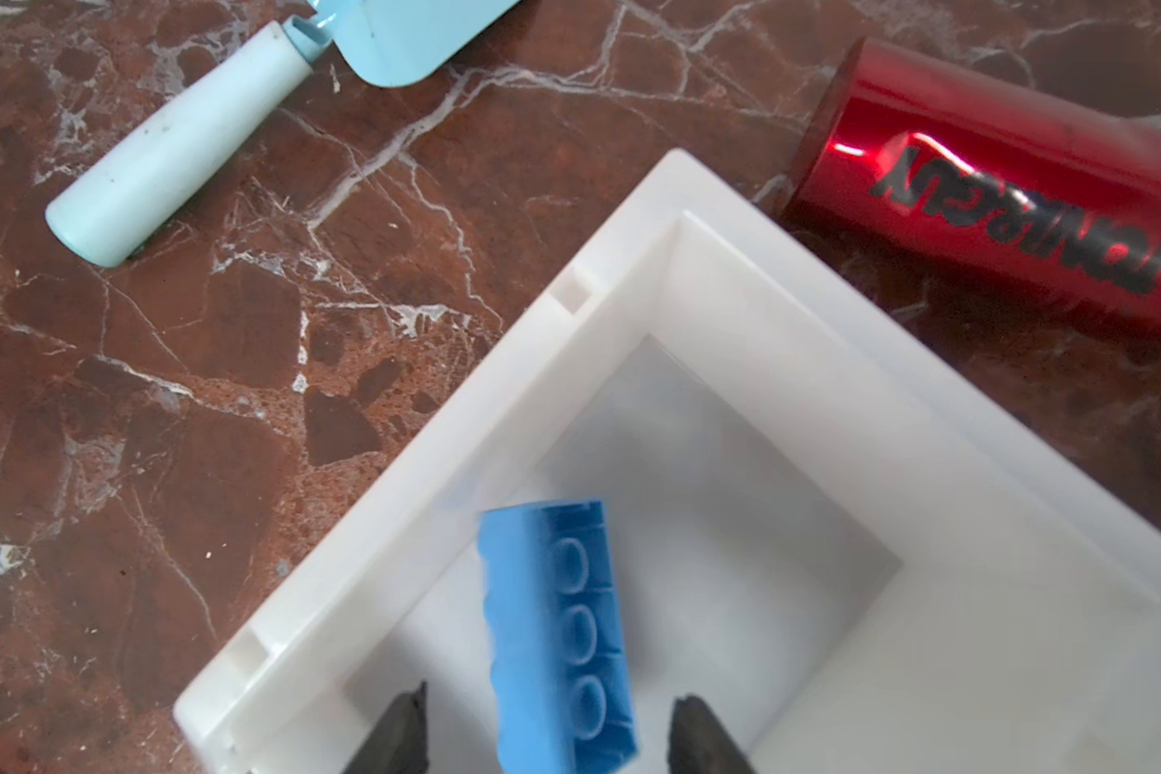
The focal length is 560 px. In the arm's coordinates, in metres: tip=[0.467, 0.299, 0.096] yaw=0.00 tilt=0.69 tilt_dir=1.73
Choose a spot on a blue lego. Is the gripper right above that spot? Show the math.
Blue lego: at (558, 648)
Where the gripper would land: (553, 671)
Error right in the picture: about 0.002 m
Error up in the picture: about 0.005 m
Picture right, in the arm's axes = (cos(yaw), sin(yaw)) = (cos(0.00), sin(0.00)) = (1.000, 0.000)
Picture up, in the arm's axes = (-sin(yaw), cos(yaw)) = (0.000, 1.000)
Move = error right * picture right + error up * picture up = 0.002 * (1.000, 0.000) + 0.005 * (0.000, 1.000) = (0.002, 0.005) m
Goal = tip + move = (0.467, 0.299) + (0.002, 0.005) = (0.469, 0.304) m
Distance to move = sqrt(0.002^2 + 0.005^2) = 0.005 m
Lined up (within 0.02 m)? 0.005 < 0.02, so yes
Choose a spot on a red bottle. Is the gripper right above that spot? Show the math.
Red bottle: at (1054, 219)
Where the gripper would land: (553, 671)
Error right in the picture: about 0.124 m
Error up in the picture: about 0.098 m
Picture right, in the arm's axes = (cos(yaw), sin(yaw)) = (cos(0.00), sin(0.00)) = (1.000, 0.000)
Picture up, in the arm's axes = (-sin(yaw), cos(yaw)) = (0.000, 1.000)
Move = error right * picture right + error up * picture up = 0.124 * (1.000, 0.000) + 0.098 * (0.000, 1.000) = (0.124, 0.098) m
Goal = tip + move = (0.467, 0.299) + (0.124, 0.098) = (0.591, 0.397) m
Distance to move = sqrt(0.124^2 + 0.098^2) = 0.158 m
Lined up (within 0.02 m)? 0.158 >= 0.02, so no
